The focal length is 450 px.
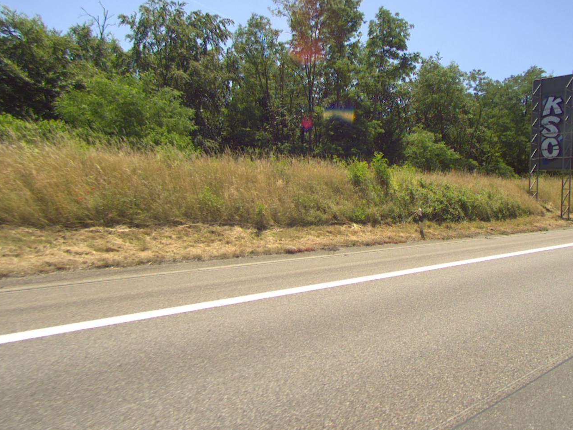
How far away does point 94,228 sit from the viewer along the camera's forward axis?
10.9 metres

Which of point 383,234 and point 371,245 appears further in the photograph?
point 383,234

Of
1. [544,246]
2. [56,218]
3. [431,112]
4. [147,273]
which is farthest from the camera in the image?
[431,112]

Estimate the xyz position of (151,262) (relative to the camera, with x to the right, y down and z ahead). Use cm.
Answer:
(-285, 97, 965)

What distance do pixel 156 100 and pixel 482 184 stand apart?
58.8ft

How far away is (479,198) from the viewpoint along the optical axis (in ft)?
71.7

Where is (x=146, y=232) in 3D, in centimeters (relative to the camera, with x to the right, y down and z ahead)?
(-358, 42, 1163)

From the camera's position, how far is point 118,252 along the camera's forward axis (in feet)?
32.7

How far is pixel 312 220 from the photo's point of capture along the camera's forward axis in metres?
15.3

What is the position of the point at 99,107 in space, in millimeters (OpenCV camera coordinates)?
(-8981, -5009, 21641)

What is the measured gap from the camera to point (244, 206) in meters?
14.0

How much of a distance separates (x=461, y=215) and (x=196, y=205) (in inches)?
496

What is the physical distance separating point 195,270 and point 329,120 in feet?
102

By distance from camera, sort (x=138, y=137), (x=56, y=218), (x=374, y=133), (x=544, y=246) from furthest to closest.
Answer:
(x=374, y=133) > (x=138, y=137) > (x=544, y=246) > (x=56, y=218)

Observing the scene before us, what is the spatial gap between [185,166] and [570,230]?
59.7ft

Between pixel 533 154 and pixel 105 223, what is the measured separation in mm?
27019

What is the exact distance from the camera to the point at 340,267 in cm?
955

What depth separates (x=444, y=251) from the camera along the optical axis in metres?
12.3

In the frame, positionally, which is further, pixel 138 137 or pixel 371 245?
pixel 138 137

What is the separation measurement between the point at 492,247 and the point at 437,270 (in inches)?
219

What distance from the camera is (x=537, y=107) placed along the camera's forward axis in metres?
29.2

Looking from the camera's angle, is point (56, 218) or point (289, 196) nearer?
point (56, 218)

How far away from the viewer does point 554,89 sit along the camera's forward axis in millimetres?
28458
